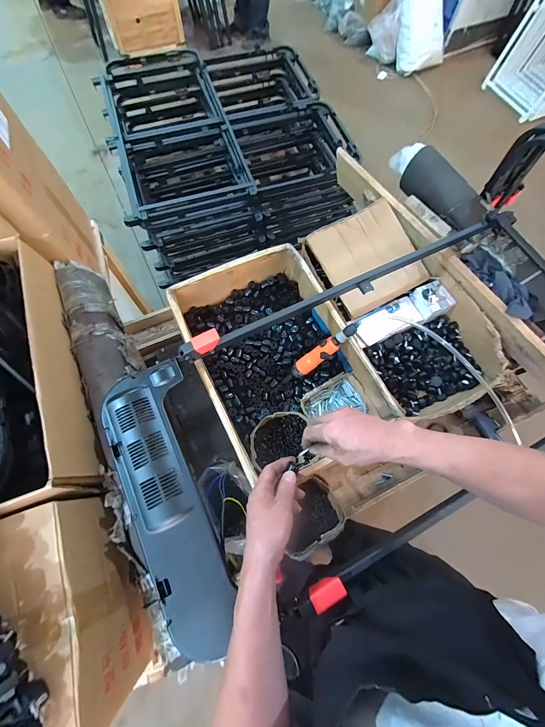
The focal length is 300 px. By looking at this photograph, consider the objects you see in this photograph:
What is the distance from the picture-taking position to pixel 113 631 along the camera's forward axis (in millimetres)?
514

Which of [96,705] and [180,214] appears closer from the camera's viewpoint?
[96,705]

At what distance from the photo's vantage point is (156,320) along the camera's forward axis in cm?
95.1

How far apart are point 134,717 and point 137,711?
0.050 ft

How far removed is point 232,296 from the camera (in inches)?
32.93

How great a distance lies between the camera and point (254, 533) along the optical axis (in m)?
0.431

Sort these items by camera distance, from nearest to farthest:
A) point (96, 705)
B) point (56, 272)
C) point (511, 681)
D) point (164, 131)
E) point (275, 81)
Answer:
point (511, 681), point (96, 705), point (56, 272), point (164, 131), point (275, 81)

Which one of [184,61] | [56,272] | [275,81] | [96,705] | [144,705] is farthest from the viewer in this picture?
[275,81]

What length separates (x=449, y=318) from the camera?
0.846 meters

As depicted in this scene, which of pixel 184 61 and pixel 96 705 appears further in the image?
pixel 184 61

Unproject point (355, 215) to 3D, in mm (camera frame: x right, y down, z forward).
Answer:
(235, -418, 850)

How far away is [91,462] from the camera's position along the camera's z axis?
0.580m

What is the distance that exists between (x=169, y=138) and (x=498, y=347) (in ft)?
5.444

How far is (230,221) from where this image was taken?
1.485 m

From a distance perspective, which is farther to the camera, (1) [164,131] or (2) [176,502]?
(1) [164,131]

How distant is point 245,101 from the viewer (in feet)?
6.059

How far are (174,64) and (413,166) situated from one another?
155.6cm

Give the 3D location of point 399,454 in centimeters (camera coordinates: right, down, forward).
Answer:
(17.9, 12.8, 42.1)

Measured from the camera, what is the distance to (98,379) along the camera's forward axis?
2.069 ft

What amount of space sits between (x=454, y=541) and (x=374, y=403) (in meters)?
0.303

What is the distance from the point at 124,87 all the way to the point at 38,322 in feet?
5.877

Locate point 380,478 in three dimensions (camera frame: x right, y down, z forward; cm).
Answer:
(28.4, 30.2, 78.6)

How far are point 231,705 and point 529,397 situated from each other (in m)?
1.013
